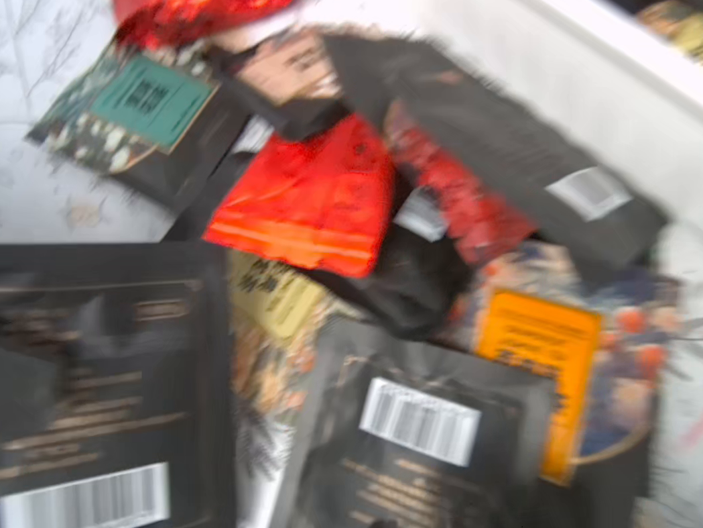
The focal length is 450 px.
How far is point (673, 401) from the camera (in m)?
0.153
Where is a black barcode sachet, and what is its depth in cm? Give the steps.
Pixel: (422, 422)
Edges: (365, 403), (474, 440)
Apparent size = √((474 − 365)² + (440 − 403)²) = 115 px
Real size ≈ 3.6 cm
Distance = focal length × real size ÷ apparent size = 450 × 3.6 ÷ 115 = 14.1 cm
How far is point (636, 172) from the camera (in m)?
0.158
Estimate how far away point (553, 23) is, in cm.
13.4
